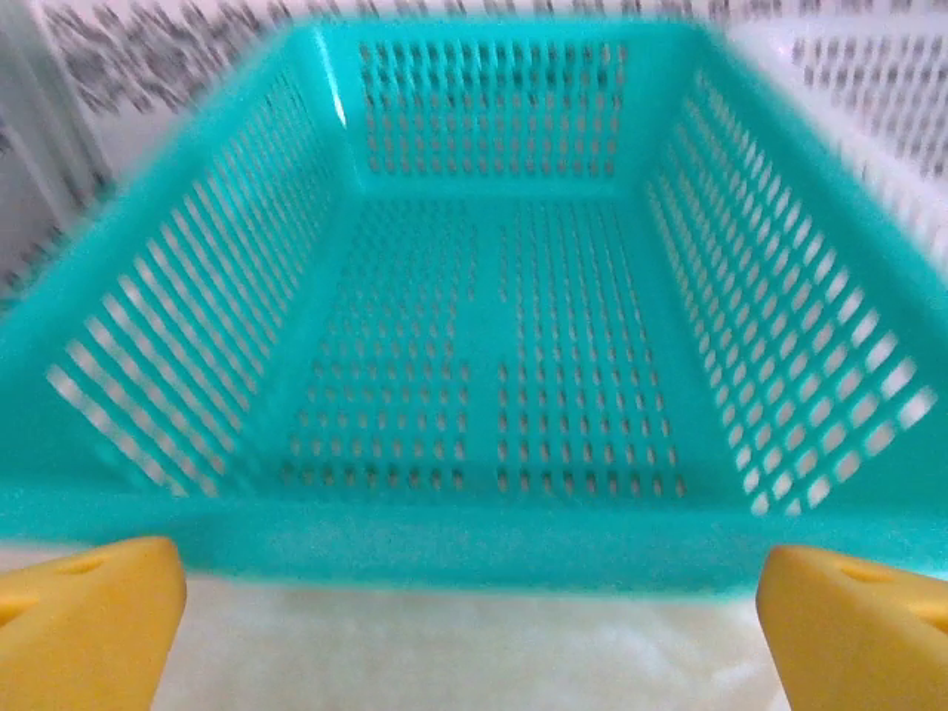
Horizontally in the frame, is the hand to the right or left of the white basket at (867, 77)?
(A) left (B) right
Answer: A
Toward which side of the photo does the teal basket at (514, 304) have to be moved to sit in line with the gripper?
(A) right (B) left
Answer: B
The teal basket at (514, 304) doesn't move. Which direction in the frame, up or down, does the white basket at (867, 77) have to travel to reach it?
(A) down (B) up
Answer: A
